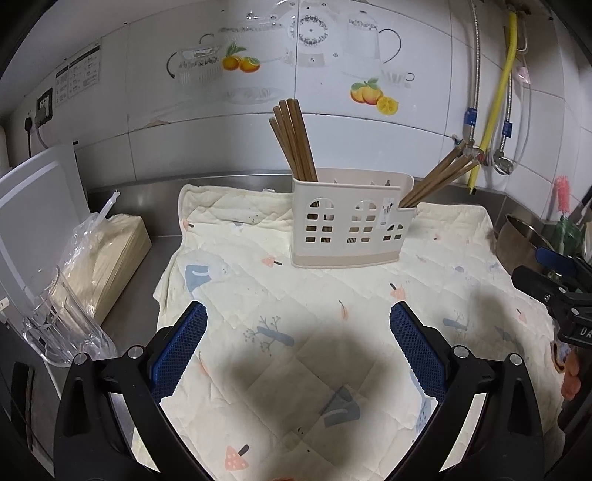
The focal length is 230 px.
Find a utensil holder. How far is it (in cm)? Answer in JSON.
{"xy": [350, 221], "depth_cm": 31.2}
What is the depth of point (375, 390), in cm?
19.2
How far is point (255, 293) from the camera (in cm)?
30.4
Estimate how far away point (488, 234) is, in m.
0.46
